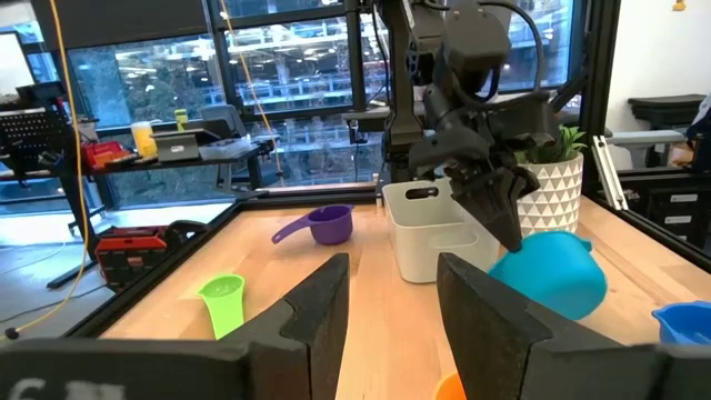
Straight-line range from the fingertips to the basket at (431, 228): 32.5cm.
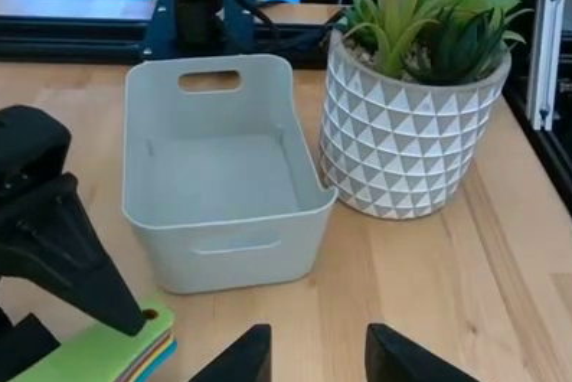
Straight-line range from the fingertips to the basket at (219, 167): 34.3cm.
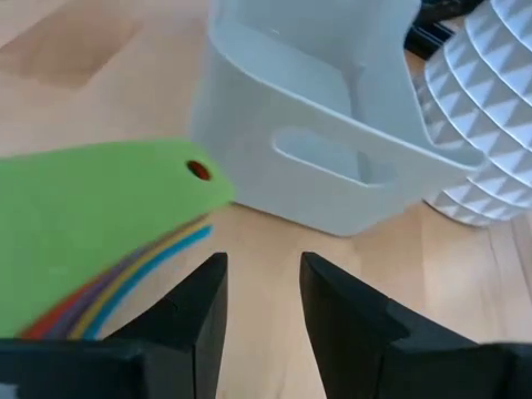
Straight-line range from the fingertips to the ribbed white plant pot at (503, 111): 19.3cm.
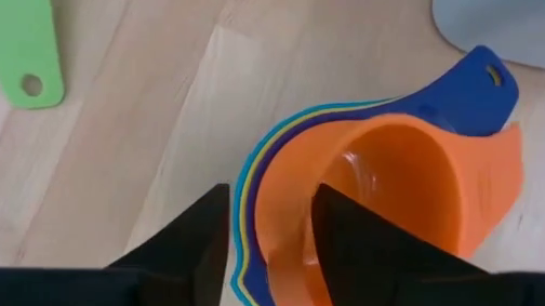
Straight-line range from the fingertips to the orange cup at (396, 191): 5.5cm.
